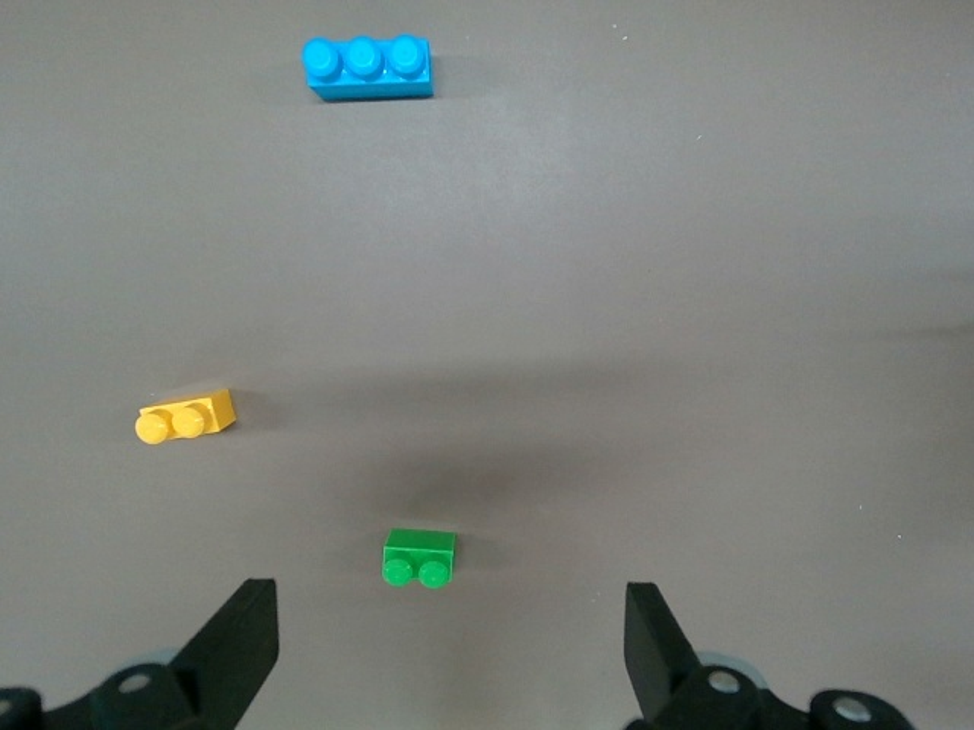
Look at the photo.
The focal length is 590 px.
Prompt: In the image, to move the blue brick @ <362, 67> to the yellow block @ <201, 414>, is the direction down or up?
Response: down

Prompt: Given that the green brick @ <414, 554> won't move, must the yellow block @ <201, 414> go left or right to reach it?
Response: right

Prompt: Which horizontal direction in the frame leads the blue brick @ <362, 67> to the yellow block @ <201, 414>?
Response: left

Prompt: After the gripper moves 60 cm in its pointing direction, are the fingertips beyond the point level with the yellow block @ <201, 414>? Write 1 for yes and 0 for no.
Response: 1

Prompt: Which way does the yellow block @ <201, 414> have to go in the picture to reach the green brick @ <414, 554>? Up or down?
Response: down

